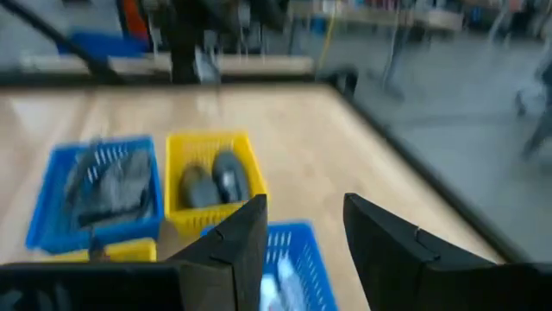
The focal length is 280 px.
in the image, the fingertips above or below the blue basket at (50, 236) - Above
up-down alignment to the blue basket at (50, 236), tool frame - 0.11 metres down
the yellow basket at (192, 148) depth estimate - 0.41 metres
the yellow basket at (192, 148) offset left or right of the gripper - 0.13 metres to the left
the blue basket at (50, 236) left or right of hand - Left
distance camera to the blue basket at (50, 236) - 0.27 metres
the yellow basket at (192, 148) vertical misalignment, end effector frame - 0.07 metres down
